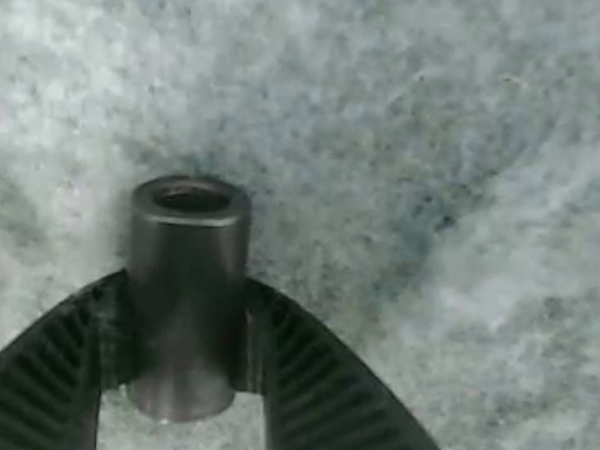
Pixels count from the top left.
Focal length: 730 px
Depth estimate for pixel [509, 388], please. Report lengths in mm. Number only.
133
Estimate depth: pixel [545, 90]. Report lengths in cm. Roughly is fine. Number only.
11
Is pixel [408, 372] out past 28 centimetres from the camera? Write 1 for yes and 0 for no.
0
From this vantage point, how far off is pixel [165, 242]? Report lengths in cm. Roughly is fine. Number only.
10
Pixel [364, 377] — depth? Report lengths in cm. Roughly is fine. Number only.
10
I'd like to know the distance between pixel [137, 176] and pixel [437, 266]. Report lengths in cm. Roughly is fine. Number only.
5
